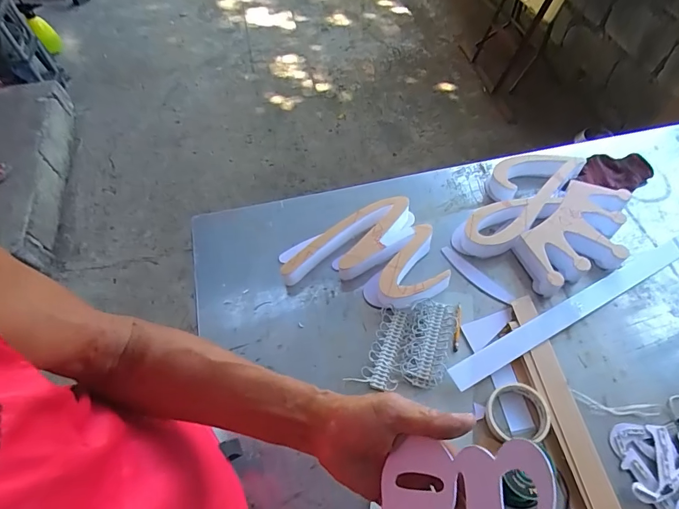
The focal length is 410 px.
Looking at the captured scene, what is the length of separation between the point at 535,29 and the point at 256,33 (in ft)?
5.203

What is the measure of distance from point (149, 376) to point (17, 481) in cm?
16.5

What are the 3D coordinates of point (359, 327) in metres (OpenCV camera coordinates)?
(0.035, 0.123, 0.702)

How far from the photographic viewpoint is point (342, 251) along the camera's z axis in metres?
0.780

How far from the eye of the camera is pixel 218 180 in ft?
6.313

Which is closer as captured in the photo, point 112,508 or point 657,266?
point 112,508

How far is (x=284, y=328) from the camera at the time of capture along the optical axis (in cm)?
71.2

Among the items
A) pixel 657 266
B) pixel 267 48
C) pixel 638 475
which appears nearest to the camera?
pixel 638 475

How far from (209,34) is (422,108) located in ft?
4.193

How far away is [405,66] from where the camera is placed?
8.532ft

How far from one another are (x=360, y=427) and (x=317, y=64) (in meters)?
2.476

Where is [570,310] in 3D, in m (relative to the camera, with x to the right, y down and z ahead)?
(0.409, 0.099, 0.700)

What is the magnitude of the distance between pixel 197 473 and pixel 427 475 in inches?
8.11

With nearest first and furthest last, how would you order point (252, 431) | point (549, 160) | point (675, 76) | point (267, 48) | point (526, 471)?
point (526, 471) < point (252, 431) < point (549, 160) < point (675, 76) < point (267, 48)

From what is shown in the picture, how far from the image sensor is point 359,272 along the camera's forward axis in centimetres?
75.3

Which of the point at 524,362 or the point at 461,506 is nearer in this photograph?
the point at 461,506

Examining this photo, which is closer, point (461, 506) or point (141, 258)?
point (461, 506)

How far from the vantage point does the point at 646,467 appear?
1.841 feet

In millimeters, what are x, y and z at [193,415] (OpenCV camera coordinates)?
(-134, 150, 396)

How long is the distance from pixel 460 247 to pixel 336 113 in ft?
5.094

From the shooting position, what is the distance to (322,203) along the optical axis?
0.853m

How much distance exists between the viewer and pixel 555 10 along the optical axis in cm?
198.4

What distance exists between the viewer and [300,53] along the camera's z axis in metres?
2.419
